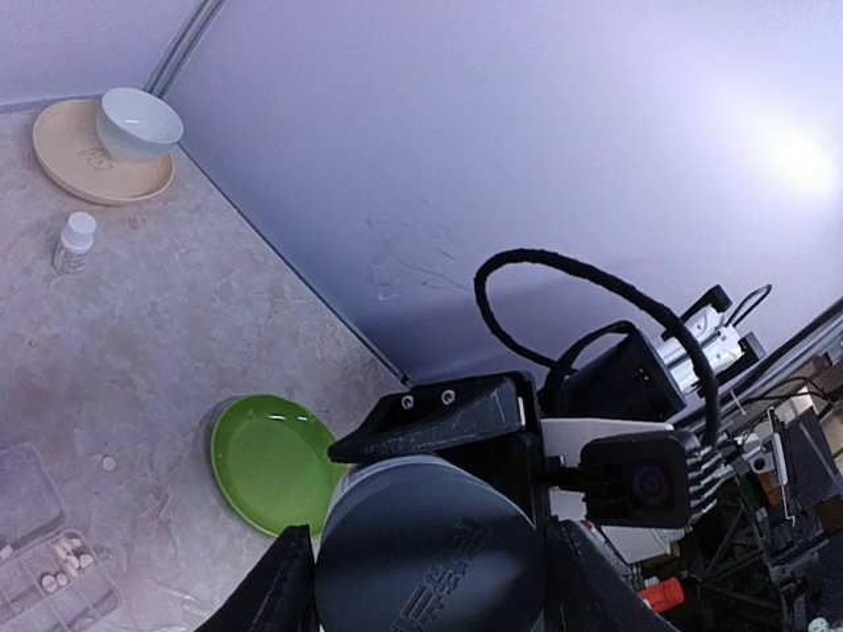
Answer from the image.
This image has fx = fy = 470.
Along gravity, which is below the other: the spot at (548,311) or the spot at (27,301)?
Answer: The spot at (27,301).
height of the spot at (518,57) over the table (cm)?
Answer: About 41.2 centimeters.
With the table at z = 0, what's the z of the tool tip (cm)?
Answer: About 29.4 centimeters.
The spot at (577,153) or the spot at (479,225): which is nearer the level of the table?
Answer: The spot at (479,225).
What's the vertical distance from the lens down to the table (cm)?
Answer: About 36.5 centimeters.
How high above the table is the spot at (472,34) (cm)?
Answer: About 39.2 centimeters.
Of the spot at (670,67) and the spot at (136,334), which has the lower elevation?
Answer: The spot at (136,334).
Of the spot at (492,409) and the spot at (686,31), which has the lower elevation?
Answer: The spot at (492,409).
